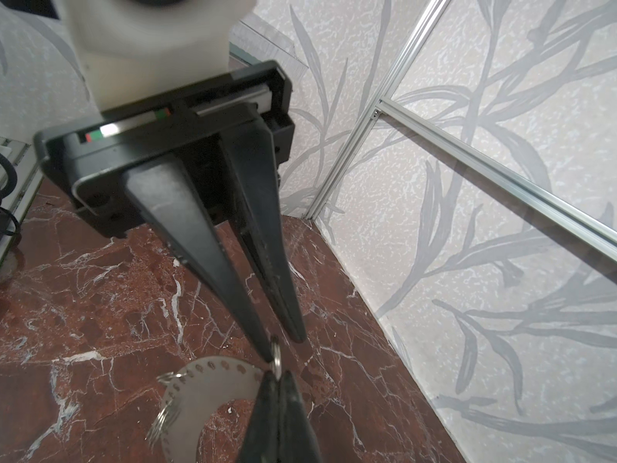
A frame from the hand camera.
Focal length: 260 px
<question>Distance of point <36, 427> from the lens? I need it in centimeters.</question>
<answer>Depth: 22.8 centimeters.</answer>
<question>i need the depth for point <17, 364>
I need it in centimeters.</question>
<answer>25.1 centimeters or so.</answer>
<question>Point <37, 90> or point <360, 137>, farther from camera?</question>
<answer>Point <360, 137> sits farther back.</answer>
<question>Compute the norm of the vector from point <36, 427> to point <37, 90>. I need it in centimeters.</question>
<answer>roughly 55.7 centimeters</answer>
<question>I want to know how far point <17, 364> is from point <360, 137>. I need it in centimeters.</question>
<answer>My estimate is 85.2 centimeters.</answer>
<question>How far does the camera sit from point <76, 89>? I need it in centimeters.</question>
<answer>Point <76, 89> sits about 47.1 centimeters away.</answer>
